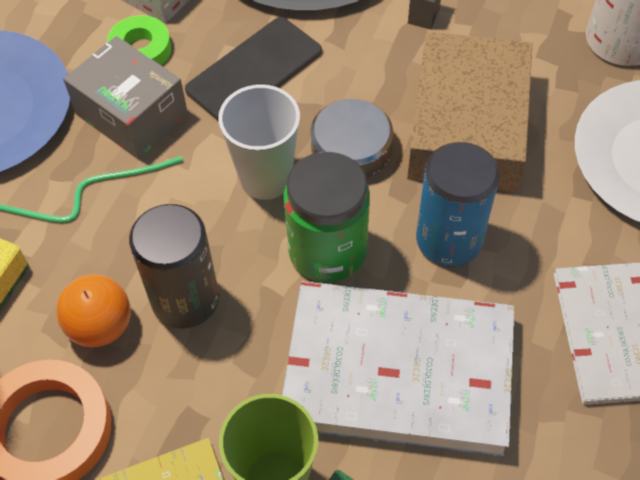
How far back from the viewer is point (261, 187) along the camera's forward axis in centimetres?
97.3

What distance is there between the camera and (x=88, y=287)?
87.9cm

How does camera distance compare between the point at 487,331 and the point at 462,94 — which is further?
the point at 462,94

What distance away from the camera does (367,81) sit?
3.526 ft

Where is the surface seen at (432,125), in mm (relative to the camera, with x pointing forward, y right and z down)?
(974, 112, -114)

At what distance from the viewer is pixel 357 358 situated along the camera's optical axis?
878mm

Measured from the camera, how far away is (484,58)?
1.02 metres

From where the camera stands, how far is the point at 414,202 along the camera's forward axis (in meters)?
0.99

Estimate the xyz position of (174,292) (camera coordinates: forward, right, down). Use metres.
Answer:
(0.858, -0.127, 0.046)

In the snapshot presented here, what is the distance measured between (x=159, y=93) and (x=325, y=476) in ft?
1.37

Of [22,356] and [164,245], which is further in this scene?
[22,356]

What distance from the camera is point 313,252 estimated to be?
89.6 cm

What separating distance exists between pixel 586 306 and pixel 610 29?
0.32 m

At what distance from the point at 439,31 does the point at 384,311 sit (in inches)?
14.79

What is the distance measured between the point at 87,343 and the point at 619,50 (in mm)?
635

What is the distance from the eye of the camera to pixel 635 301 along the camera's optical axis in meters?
0.92

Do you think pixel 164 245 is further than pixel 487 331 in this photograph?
No
